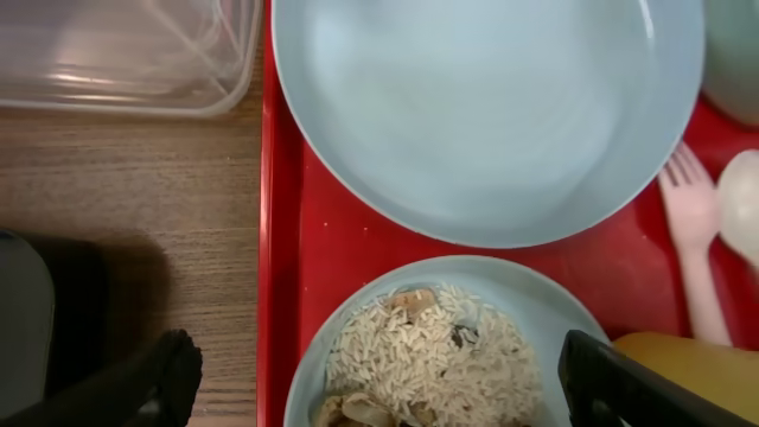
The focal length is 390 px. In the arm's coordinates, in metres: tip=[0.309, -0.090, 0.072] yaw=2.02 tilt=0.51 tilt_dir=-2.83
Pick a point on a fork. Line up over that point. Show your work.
Fork: at (686, 184)
Spot straight below the gripper: (364, 301)
Offset right in the picture ≈ 0.153 m
Offset up in the picture ≈ 0.054 m
Picture right, in the arm's axes = (cos(yaw), sin(yaw)) = (cos(2.02), sin(2.02)) = (-0.434, 0.901)
Picture up, in the arm's axes = (-sin(yaw), cos(yaw)) = (-0.901, -0.434)
Move = offset right × picture right + offset up × picture up = 0.153 × (-0.434, 0.901) + 0.054 × (-0.901, -0.434) = (-0.115, 0.114) m
Goal = tip + move = (0.309, -0.090) + (-0.115, 0.114) = (0.194, 0.024) m
Length of the move = √((-0.115)² + 0.114²) = 0.162 m
Lined up already (within 0.02 m)? 0.162 ≥ 0.02, so no
